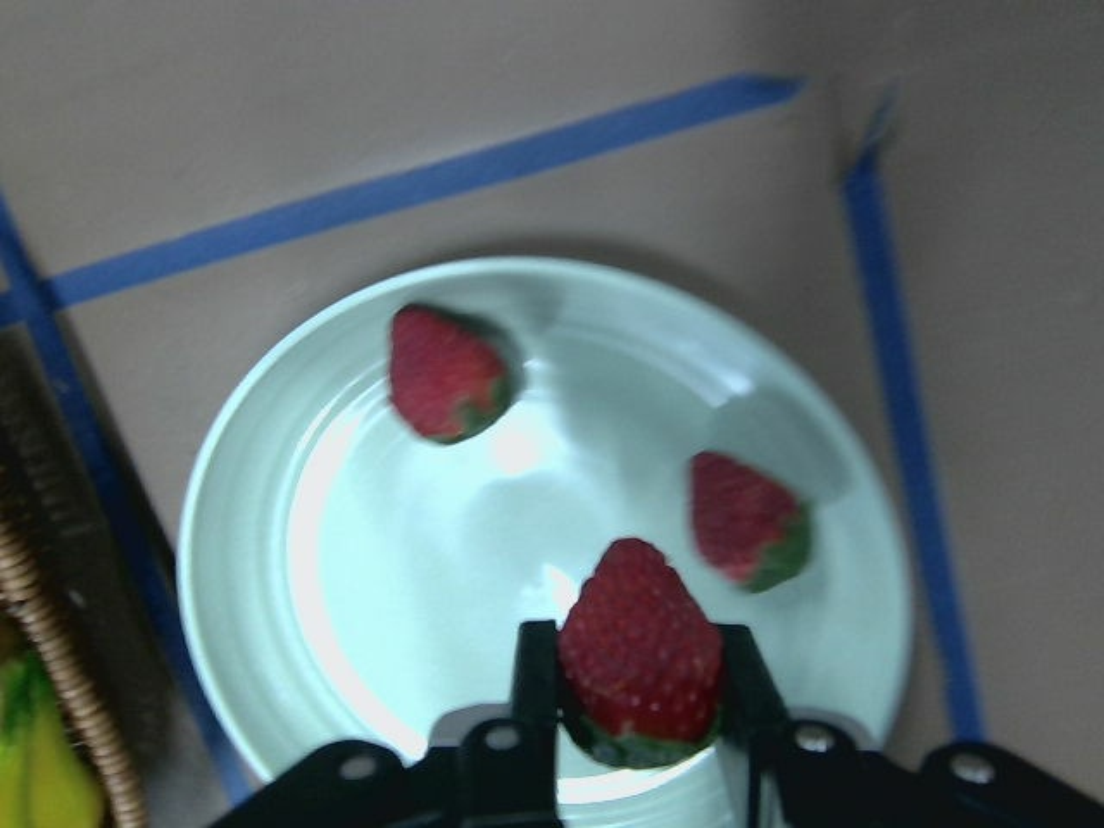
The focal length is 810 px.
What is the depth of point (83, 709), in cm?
21.7
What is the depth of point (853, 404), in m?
0.23
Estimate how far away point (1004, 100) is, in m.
0.20
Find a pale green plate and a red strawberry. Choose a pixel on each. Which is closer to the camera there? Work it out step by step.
Pale green plate: at (397, 587), depth: about 24.5 cm
Red strawberry: at (644, 658), depth: about 13.6 cm
Comparison: 13.6 < 24.5
Closer: red strawberry
